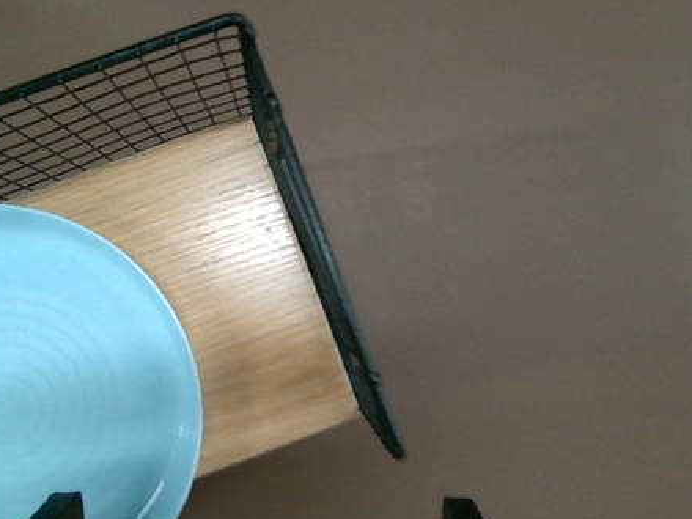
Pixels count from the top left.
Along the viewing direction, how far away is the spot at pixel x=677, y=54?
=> 481 mm
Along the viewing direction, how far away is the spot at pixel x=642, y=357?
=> 467 mm
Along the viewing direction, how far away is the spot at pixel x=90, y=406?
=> 243 mm
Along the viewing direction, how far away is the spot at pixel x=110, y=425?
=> 243 mm
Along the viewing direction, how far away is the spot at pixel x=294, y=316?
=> 278 mm
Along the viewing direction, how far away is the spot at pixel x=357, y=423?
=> 446 mm
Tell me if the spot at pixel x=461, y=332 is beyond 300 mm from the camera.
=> yep
